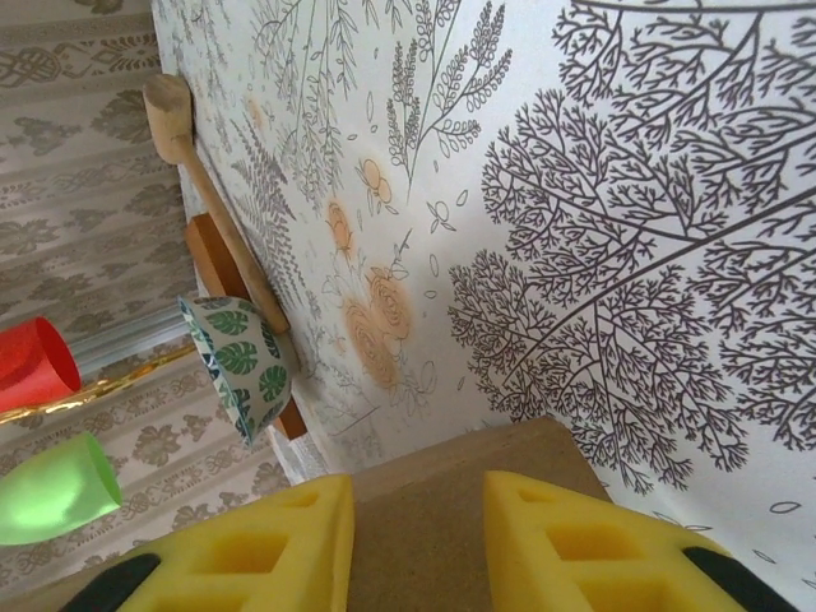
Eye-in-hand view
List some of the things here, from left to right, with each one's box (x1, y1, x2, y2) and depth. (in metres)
- red plastic cup: [0, 316, 82, 412]; 0.452 m
- green plastic cup: [0, 432, 122, 546]; 0.441 m
- brown cardboard box: [0, 418, 608, 612]; 0.104 m
- wooden spoon: [143, 74, 289, 334]; 0.313 m
- leaf pattern bowl: [178, 297, 291, 445]; 0.318 m
- brown wooden block: [185, 213, 307, 440]; 0.416 m

